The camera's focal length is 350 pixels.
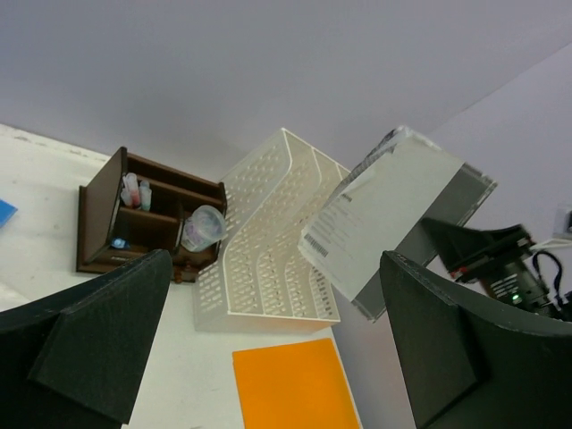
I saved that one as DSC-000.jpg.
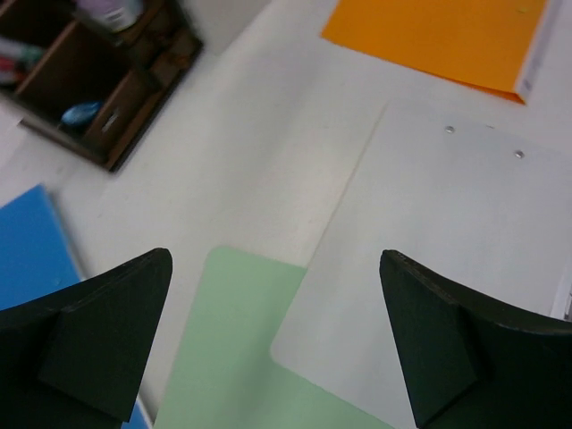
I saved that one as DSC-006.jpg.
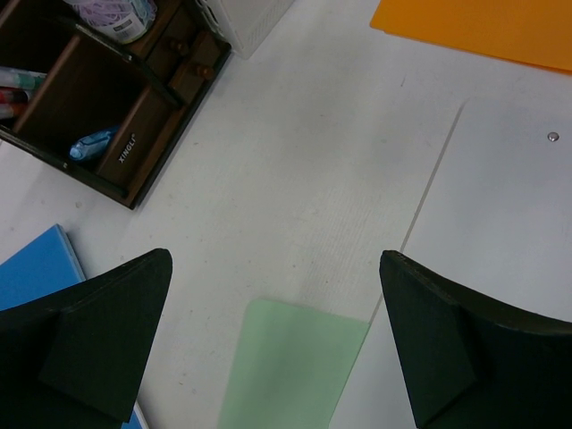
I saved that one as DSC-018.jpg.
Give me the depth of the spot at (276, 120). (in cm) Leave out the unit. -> 34.2
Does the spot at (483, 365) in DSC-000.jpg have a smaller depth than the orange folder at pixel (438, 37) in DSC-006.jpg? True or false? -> true
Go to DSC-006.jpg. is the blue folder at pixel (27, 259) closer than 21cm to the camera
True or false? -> false
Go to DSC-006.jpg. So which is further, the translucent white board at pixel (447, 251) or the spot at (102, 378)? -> translucent white board at pixel (447, 251)
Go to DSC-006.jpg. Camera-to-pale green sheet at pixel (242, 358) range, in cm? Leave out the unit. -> 32.7
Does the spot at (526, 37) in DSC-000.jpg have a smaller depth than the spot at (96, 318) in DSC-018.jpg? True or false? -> false
